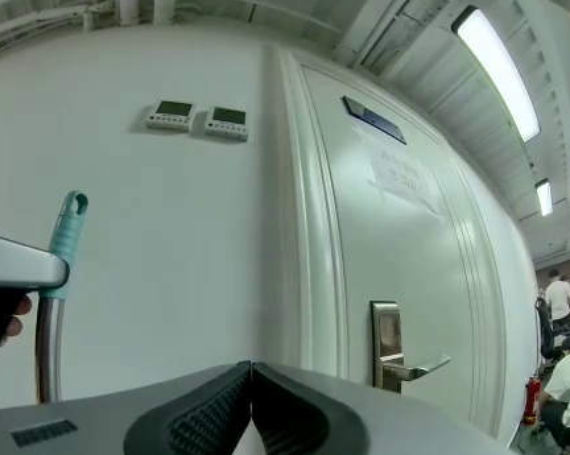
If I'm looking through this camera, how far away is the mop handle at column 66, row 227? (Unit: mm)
It's about 115 mm away.

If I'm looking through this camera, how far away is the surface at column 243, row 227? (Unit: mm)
It's about 302 mm away.

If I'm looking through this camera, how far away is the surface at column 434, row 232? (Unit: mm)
It's about 571 mm away.

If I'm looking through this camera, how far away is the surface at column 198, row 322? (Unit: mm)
It's about 216 mm away.

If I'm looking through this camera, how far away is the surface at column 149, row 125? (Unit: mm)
It's about 311 mm away.

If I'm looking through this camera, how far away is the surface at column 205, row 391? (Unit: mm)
It's about 57 mm away.

